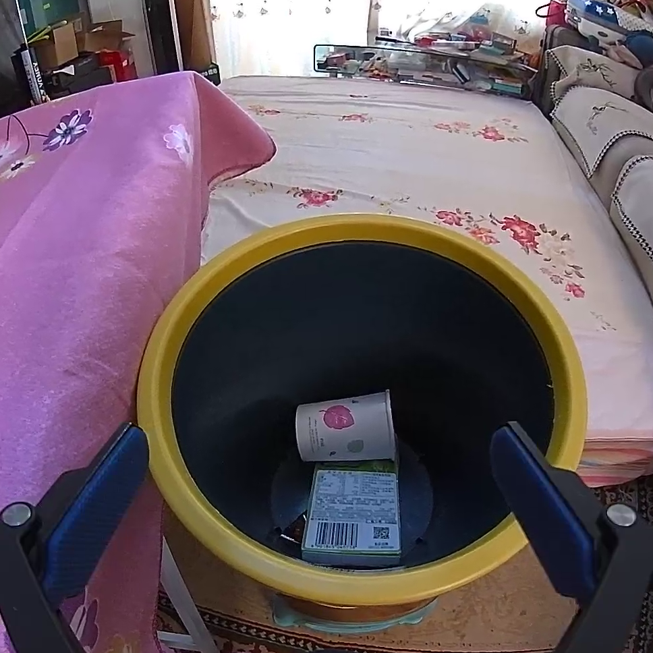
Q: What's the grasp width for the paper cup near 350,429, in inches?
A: Approximately 2.1 in.
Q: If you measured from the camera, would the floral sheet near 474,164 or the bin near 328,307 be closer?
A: The bin is nearer.
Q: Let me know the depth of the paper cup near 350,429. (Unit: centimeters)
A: The depth is 32.9 cm.
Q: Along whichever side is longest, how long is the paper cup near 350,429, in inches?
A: Estimated 3.2 in.
